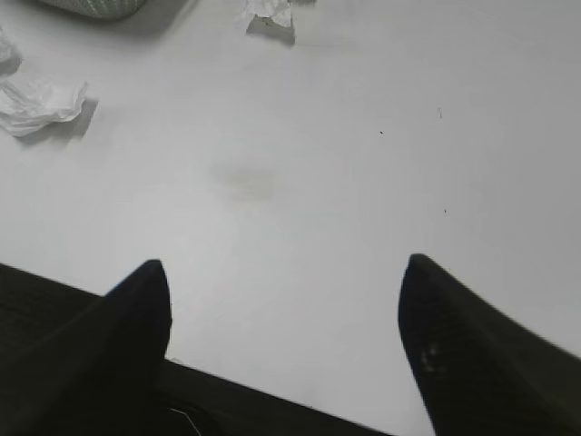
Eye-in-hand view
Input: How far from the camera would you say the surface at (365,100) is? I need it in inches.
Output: About 14.3 inches
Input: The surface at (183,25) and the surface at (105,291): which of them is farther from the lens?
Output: The surface at (183,25)
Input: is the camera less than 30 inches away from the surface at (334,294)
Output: Yes
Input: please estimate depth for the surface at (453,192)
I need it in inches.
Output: About 13.0 inches
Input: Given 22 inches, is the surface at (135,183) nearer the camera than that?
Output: Yes
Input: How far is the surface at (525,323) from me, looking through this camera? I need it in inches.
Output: About 11.5 inches
